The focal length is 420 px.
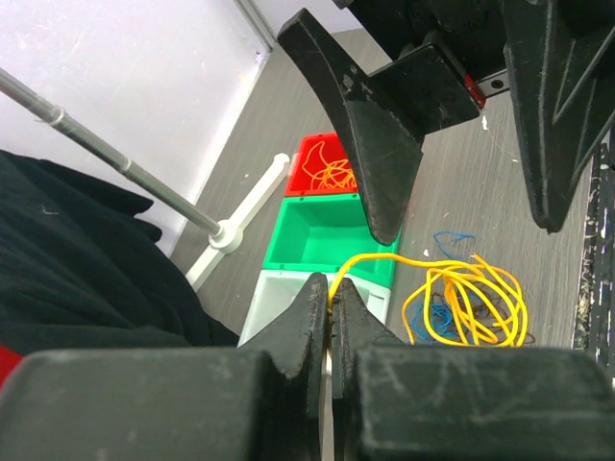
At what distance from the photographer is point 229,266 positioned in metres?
0.748

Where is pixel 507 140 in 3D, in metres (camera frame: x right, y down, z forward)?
(0.297, -0.133, 0.595)

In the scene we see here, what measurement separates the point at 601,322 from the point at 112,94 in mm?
815

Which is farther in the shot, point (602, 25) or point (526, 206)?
point (526, 206)

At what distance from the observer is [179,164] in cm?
87.5

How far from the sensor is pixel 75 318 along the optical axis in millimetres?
335

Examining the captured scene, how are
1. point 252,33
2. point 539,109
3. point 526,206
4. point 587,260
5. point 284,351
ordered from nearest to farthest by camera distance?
point 284,351, point 539,109, point 587,260, point 526,206, point 252,33

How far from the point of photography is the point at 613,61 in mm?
153

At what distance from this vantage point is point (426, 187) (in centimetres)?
62.4

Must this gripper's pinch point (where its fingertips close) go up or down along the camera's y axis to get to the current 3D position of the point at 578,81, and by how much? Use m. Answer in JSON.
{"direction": "up", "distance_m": 0.073}

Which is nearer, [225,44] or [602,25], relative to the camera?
[602,25]

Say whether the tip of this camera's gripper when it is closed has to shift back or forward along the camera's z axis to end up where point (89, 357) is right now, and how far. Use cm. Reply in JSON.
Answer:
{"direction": "back", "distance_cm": 11.4}

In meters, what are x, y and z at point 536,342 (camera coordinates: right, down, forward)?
(0.262, 0.128, 0.454)

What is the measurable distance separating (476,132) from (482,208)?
14.0 cm

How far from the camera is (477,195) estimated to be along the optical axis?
577 mm

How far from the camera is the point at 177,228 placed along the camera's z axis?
2.838 ft

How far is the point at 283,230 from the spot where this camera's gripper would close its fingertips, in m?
0.486

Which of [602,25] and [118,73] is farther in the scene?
[118,73]

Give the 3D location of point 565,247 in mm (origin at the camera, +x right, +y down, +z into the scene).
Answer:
(317, 21, 487)

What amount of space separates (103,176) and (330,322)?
0.753 meters

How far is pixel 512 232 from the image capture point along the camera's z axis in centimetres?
52.7

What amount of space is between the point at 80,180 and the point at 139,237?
0.118m

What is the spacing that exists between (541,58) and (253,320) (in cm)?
49.7

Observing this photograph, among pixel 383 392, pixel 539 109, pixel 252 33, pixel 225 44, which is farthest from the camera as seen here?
pixel 252 33

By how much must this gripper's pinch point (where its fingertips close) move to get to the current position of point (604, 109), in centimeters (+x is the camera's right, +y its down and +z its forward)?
(10.9, -6.6, 0.5)

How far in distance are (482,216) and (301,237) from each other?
0.277 m

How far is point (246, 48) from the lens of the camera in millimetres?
1005
